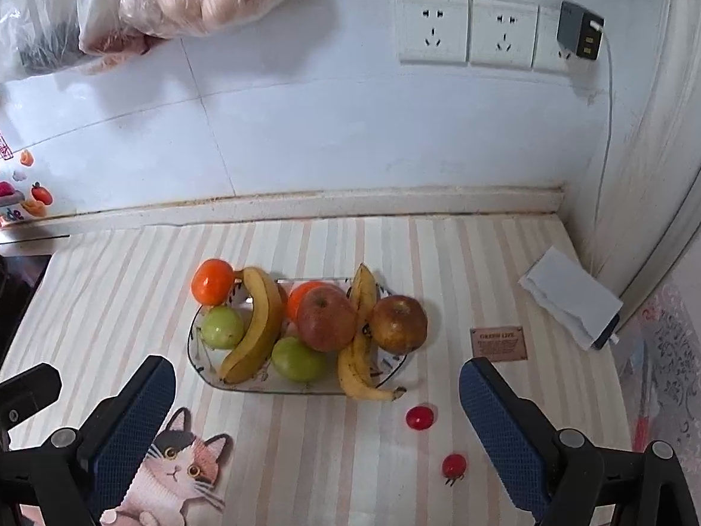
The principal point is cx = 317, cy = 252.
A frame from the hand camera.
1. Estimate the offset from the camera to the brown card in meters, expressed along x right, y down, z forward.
(0.235, 0.107, 0.413)
